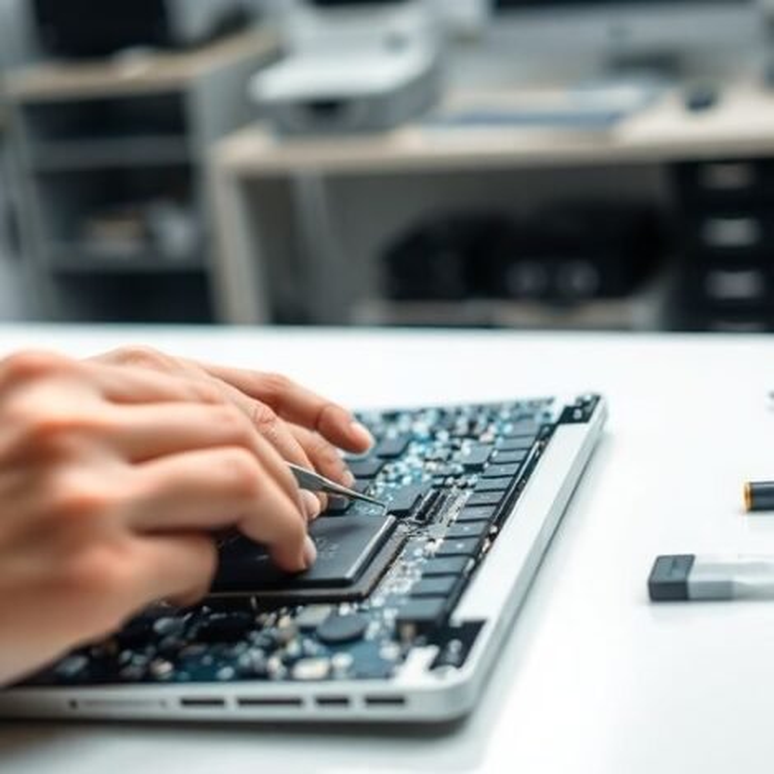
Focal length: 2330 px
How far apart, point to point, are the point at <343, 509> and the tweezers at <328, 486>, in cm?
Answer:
1.5cm
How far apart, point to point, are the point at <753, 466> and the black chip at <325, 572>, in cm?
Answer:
25.1cm
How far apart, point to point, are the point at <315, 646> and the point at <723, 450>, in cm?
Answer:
29.8cm
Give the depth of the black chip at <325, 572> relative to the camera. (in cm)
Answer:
101.3cm
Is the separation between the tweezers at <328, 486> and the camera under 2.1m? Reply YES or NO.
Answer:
YES
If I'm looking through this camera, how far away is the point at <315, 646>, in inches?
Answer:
37.9in
